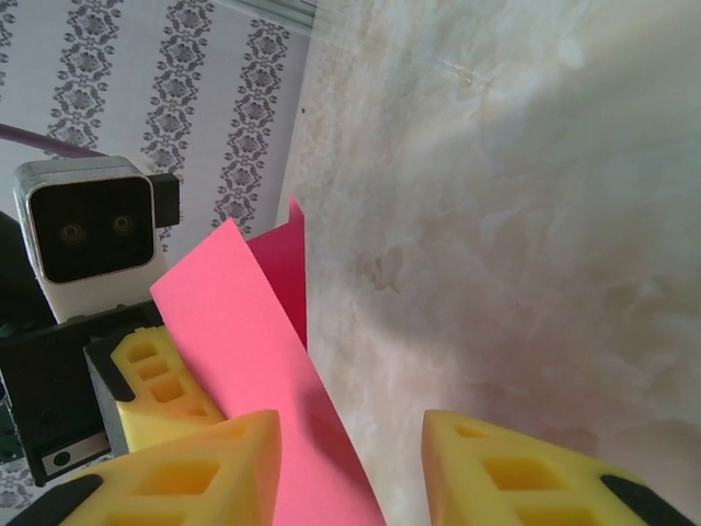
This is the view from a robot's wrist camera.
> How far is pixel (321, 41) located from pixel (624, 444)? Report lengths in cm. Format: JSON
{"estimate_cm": 65.6}
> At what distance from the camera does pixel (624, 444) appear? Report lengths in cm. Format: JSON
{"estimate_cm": 10.6}
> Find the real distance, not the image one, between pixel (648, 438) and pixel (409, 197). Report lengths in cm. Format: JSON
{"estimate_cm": 17.4}
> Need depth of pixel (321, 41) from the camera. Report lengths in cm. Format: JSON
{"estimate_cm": 63.1}
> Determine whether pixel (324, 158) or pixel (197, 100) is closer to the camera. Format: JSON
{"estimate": "pixel (324, 158)"}
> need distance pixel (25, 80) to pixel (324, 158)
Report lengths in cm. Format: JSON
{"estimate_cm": 49.3}
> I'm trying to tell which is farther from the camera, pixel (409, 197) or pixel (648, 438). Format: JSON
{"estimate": "pixel (409, 197)"}
